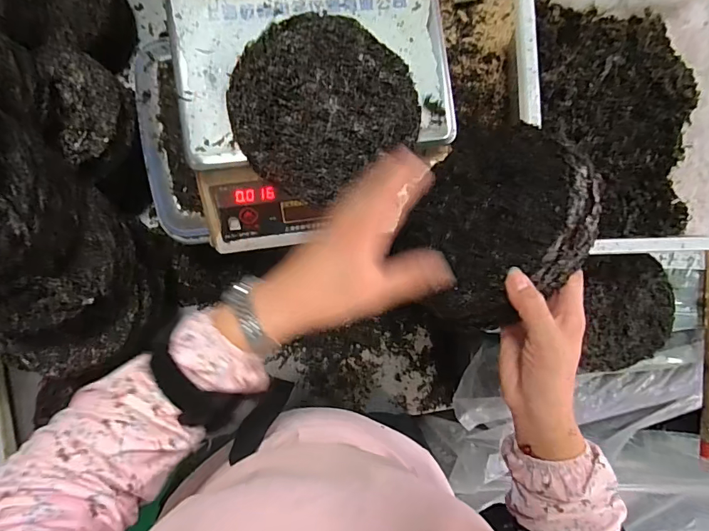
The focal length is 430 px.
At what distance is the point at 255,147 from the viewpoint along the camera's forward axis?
1.598 feet

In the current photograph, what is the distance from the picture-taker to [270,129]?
19.09 inches

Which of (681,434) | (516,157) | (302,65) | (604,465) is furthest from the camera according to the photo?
(681,434)

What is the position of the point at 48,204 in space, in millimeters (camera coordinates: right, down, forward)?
(-365, -73, 519)

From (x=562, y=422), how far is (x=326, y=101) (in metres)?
0.397

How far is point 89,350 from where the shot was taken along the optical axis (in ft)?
2.002

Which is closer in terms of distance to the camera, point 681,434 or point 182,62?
point 182,62

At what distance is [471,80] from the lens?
659 millimetres

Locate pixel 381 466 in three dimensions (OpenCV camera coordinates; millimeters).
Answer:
(22, 163, 346)

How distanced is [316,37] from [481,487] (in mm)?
663

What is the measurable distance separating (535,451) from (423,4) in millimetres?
511

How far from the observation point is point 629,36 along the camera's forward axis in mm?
582

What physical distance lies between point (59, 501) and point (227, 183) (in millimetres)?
370

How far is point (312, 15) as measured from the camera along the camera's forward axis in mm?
490

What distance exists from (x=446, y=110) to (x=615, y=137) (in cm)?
26.5

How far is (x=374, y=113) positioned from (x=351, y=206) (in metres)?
0.194

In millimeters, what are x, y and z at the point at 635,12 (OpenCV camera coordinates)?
(390, -351, 601)

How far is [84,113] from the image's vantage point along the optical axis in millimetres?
612

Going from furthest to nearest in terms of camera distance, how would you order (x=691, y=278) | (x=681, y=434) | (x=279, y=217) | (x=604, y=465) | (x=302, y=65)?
(x=681, y=434)
(x=691, y=278)
(x=279, y=217)
(x=302, y=65)
(x=604, y=465)

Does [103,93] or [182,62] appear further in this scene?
[103,93]

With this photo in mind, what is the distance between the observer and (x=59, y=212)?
0.528 m

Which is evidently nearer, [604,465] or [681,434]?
[604,465]

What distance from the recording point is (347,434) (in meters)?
0.457
